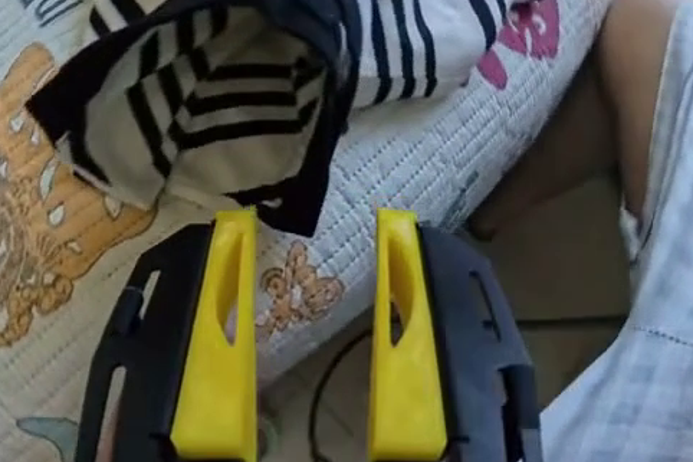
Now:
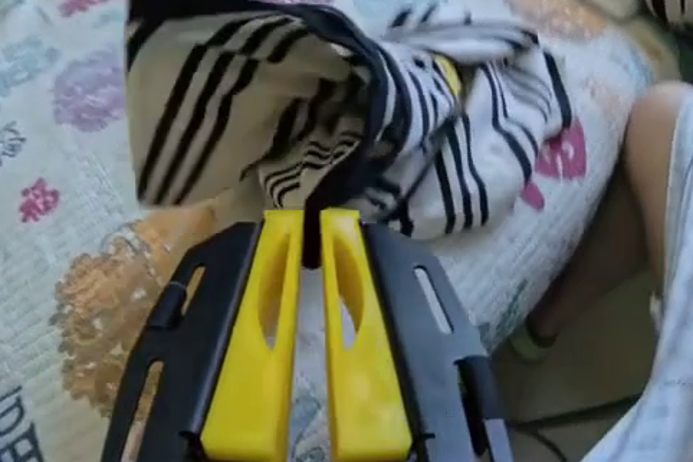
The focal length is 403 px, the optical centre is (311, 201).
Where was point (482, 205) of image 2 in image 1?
[428, 68]
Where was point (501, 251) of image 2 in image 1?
[449, 133]
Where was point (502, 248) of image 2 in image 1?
[451, 129]
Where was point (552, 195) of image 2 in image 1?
[516, 73]
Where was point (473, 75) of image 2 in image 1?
out of view
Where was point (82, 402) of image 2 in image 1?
out of view
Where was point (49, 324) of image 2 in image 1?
out of view
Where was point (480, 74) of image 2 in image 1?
out of view
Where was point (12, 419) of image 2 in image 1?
out of view
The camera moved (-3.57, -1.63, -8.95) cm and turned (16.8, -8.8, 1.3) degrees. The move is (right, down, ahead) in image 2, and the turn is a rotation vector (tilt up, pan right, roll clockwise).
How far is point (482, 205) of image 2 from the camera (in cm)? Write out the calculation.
Match in image 1: (428, 68)
Lens distortion: too large to triangulate
Estimated depth ~ 34.9 cm
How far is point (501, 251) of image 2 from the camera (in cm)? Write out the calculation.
Match in image 1: (449, 133)
Lens distortion: too large to triangulate
Estimated depth ~ 36.6 cm
